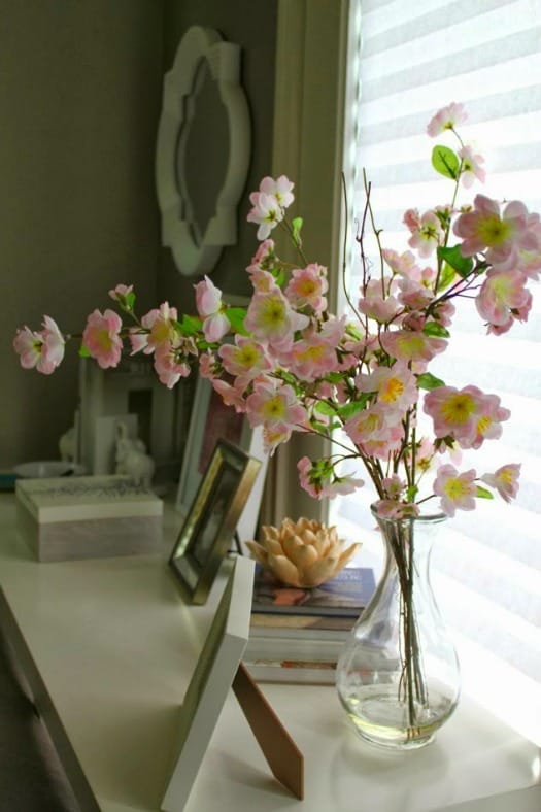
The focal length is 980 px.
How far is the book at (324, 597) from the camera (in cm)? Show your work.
Endpoints: (253, 587), (373, 594)
Real size: about 14.8 cm
Size in pixels = sqrt((373 - 253)^2 + (594 - 587)^2) = 120 px
Depth = focal length * real size / size in pixels = 980 * 14.8 / 120 = 120.9 cm
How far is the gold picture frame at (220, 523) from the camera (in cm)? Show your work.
Endpoints: (242, 450), (182, 596)
Real size: about 23.8 cm
Size in pixels = sqrt((242 - 182)^2 + (596 - 450)^2) = 158 px
Depth = focal length * real size / size in pixels = 980 * 23.8 / 158 = 147.6 cm
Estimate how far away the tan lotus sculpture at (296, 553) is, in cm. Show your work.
Endpoints: (246, 544), (359, 544)
Real size: about 14.4 cm
Size in pixels = 359 - 246 = 113 px
Depth = focal length * real size / size in pixels = 980 * 14.4 / 113 = 124.9 cm
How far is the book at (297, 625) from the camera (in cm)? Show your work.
Endpoints: (250, 623), (352, 627)
Real size: about 11.8 cm
Size in pixels = sqrt((352 - 250)^2 + (627 - 623)^2) = 102 px
Depth = focal length * real size / size in pixels = 980 * 11.8 / 102 = 113.4 cm
